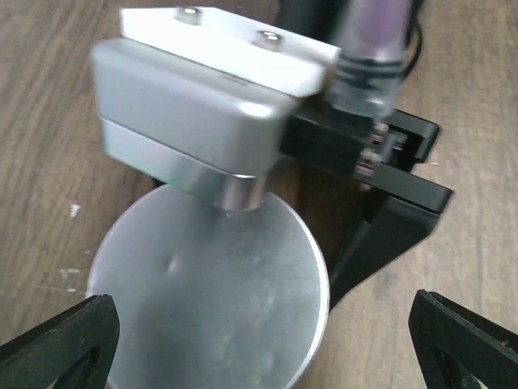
Query: How far must the jaws travel forward to reach the level of the round lid?
A. 1.1 cm
B. 2.1 cm
Result: A
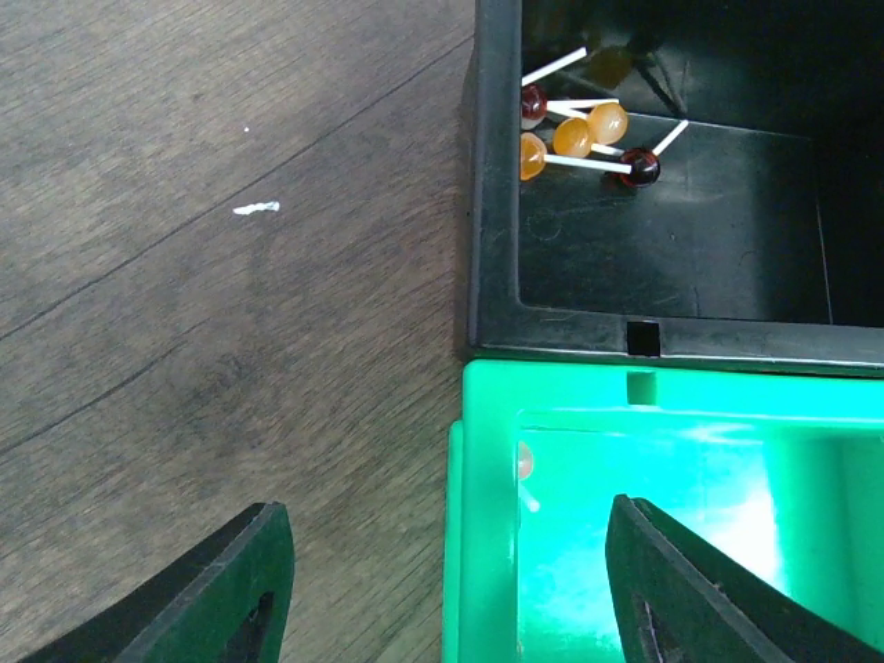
Query: How far must the jaws travel forward to reach the level of the green bin seen at (765, 463)?
A. 4.8 cm
B. 14.5 cm
C. 8.3 cm
Result: C
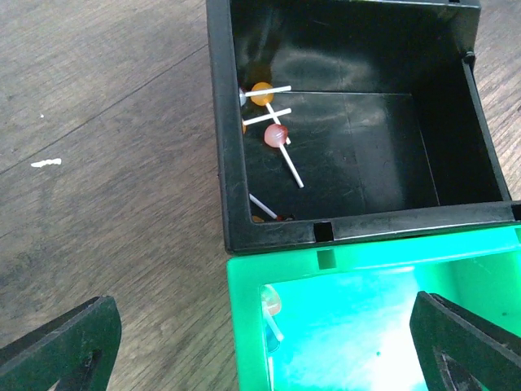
Query: How far must the jaws travel forward to reach the level of the black bin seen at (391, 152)?
A. 23.8 cm
B. 8.3 cm
C. 14.1 cm
Result: C
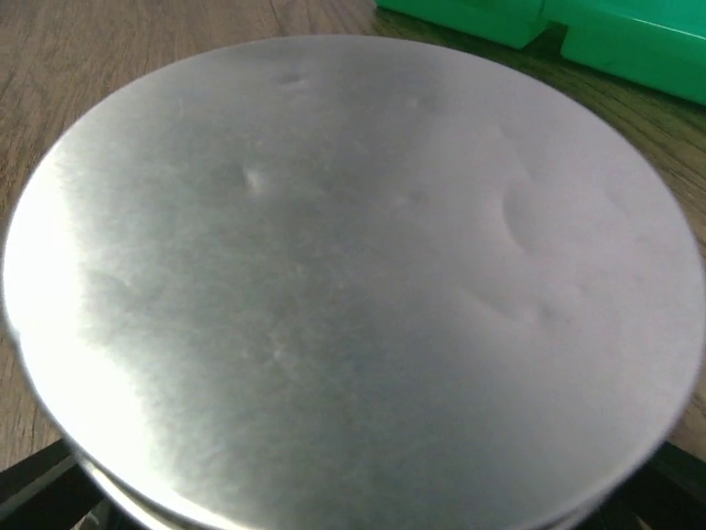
Query: How far must the jaws travel forward to reach the level of the green two-part bin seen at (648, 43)?
A. 26.8 cm
B. 54.4 cm
C. 13.2 cm
D. 110.2 cm
Result: C
